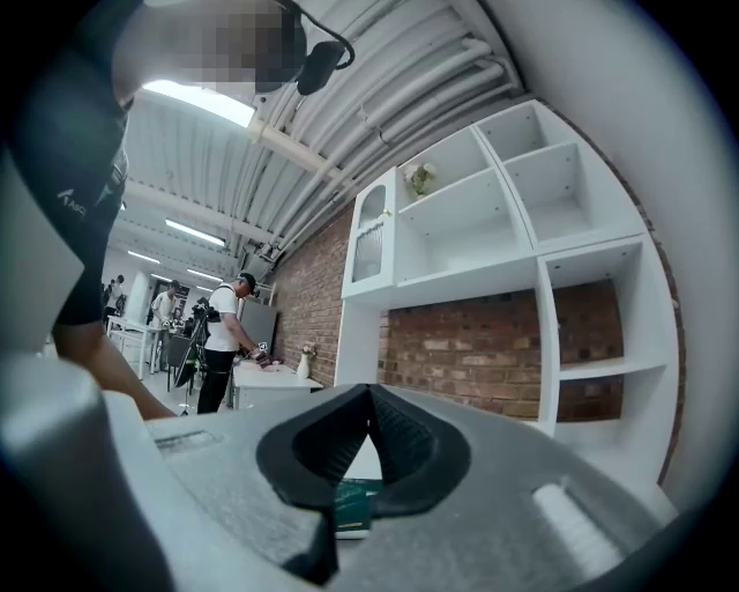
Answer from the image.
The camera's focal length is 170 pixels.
Range to the person near [218, 341] in cm? Answer: I'd say 119.2 centimeters.
Which one is more distant from the lens: the point at [318, 141] or the point at [487, 164]? Answer: The farther one is the point at [318, 141].
quick q: the point at [513, 396] under 87 centimeters from the cam? Answer yes or no. Answer: Yes.
Which lies at a shorter distance from the camera: the point at [433, 341] or the point at [507, 361]? Answer: The point at [507, 361], I think.
What depth would a depth sensor at the camera report for the point at [300, 269] in cm? Answer: 243.4 centimeters from the camera.
Give me the depth of the point at [350, 213]. Use cm. Answer: It's about 176.6 centimeters away.
